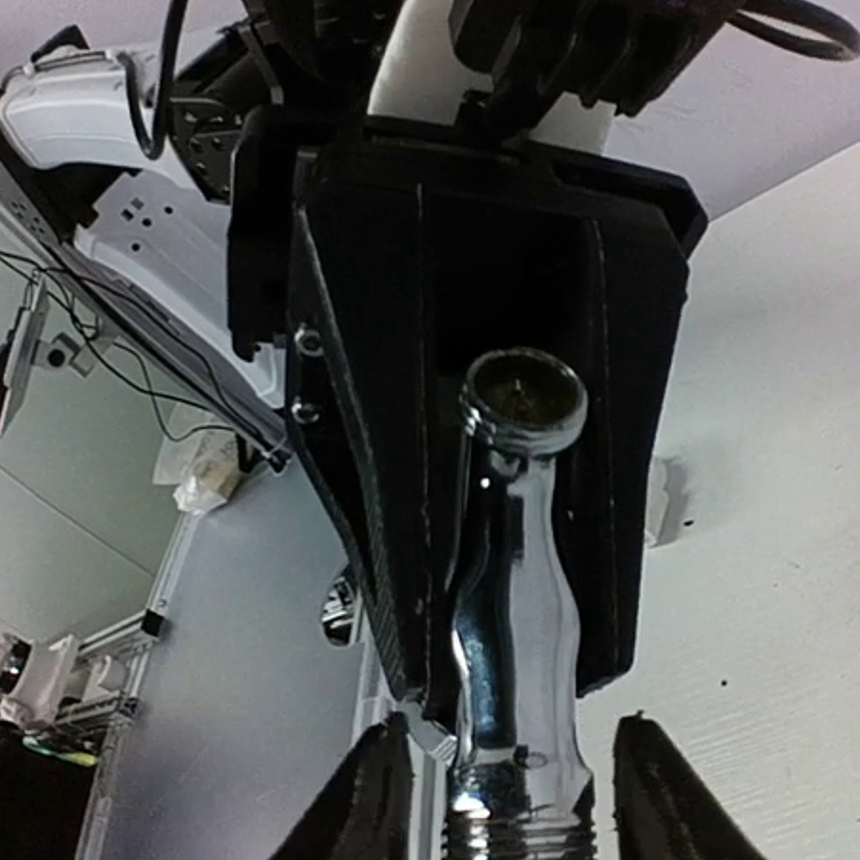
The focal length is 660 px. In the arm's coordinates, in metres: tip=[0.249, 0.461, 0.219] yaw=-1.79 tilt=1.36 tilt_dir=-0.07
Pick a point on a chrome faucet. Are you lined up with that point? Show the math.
Chrome faucet: pixel (519, 788)
Going straight down, the gripper lands at: (523, 751)
Offset right in the image ≈ 0.012 m
Offset up in the image ≈ -0.013 m
Image right, in the arm's axes = (cos(yaw), sin(yaw)) = (cos(-1.79), sin(-1.79)) = (-0.217, -0.976)
Image up, in the arm's axes = (-sin(yaw), cos(yaw)) = (0.976, -0.217)
Move = offset right · image right + offset up · image up = 0.012 · (-0.217, -0.976) + (-0.013) · (0.976, -0.217) = (-0.015, -0.009) m
Goal = tip + move = (0.249, 0.461) + (-0.015, -0.009) = (0.234, 0.452) m
Length of the move = √((-0.015)² + (-0.009)²) = 0.017 m
Lined up (within 0.02 m)? 0.017 < 0.02, so yes
